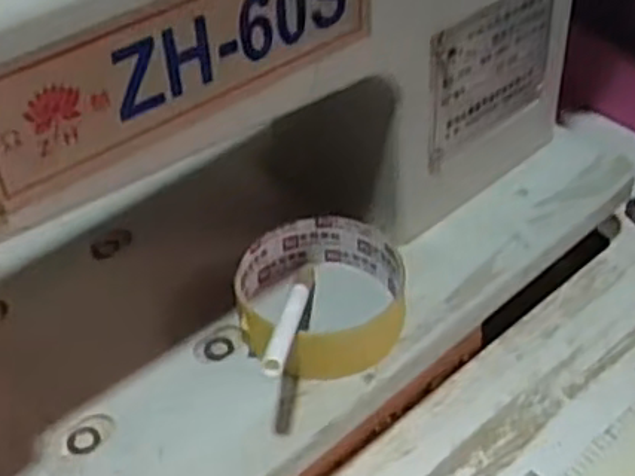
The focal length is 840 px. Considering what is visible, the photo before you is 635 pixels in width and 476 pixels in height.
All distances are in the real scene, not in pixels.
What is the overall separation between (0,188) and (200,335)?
16.3cm

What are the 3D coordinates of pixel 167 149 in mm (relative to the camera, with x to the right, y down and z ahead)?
(-55, -33, 307)

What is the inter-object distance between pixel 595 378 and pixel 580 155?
0.135 meters

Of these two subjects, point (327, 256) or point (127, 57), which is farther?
point (327, 256)

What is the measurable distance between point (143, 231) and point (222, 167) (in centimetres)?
6.2

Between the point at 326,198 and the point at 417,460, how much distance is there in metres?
0.143

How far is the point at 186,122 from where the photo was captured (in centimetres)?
30.8

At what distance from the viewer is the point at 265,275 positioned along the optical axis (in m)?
0.431

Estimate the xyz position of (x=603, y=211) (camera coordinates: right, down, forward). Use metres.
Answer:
(0.163, -0.015, 0.480)

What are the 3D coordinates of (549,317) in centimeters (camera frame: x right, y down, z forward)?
(13.3, 4.6, 48.3)

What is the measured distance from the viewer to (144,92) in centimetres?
28.8

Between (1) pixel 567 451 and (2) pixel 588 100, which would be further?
(2) pixel 588 100

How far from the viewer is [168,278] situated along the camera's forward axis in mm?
438

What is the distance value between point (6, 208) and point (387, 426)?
234 mm

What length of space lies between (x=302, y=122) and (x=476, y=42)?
0.105m

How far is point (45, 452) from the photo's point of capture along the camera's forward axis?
36.1 cm

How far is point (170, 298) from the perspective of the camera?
42.8 centimetres

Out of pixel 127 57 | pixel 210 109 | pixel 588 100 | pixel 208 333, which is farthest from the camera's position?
pixel 588 100

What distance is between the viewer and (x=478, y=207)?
47.0 centimetres

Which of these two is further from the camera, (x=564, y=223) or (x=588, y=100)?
(x=588, y=100)

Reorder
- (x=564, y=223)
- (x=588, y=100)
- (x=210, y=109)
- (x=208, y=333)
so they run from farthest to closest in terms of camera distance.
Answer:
(x=588, y=100), (x=564, y=223), (x=208, y=333), (x=210, y=109)

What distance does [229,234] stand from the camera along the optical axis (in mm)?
457

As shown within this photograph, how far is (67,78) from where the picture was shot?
0.265 meters
